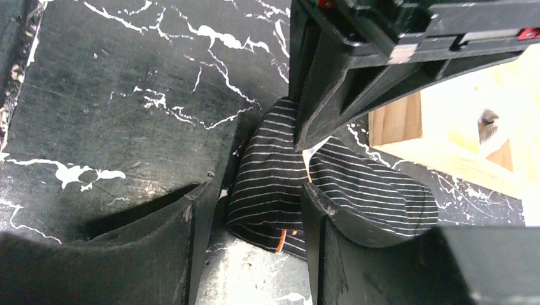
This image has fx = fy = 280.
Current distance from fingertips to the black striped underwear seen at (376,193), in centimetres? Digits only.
13.0
